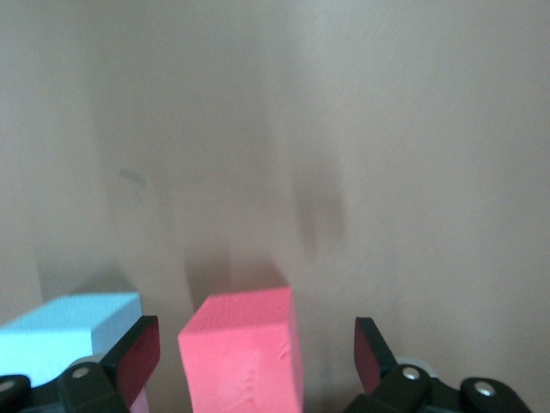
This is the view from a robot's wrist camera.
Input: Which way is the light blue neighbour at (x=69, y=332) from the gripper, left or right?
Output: left
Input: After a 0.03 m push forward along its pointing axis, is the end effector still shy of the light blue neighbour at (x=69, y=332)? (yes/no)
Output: no
